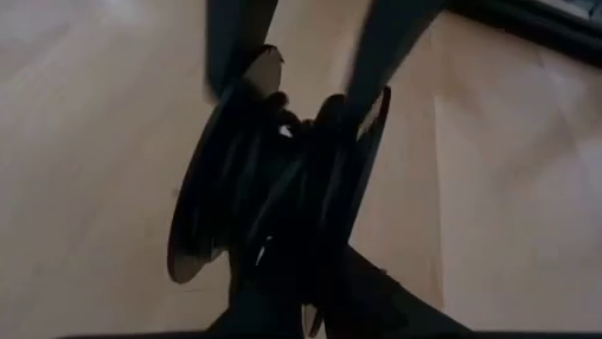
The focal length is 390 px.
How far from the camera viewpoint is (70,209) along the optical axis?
16.6 centimetres

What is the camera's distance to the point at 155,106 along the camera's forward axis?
0.729ft

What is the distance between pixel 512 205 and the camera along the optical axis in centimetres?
25.6

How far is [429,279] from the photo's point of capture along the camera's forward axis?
0.651 ft

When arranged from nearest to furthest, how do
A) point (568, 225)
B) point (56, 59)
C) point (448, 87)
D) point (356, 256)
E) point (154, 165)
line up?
point (356, 256), point (154, 165), point (56, 59), point (568, 225), point (448, 87)

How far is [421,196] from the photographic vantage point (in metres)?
0.237

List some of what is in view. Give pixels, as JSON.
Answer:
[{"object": "coiled cord", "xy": [267, 197]}]

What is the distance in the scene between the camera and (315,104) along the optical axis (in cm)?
26.5

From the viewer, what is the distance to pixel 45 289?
0.142m

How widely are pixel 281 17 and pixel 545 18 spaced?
0.316 m

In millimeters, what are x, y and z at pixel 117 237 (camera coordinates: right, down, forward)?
(-81, 30, 164)

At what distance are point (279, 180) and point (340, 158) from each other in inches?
0.63

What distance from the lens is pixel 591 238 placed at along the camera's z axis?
25.6 cm

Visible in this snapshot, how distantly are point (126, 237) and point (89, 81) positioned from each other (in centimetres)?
10.9

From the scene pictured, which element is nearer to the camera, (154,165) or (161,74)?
(154,165)

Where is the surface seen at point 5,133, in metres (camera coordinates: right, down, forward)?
(-0.146, -0.018, 0.181)

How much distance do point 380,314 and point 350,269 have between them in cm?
1.9

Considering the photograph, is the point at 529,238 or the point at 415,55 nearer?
the point at 529,238
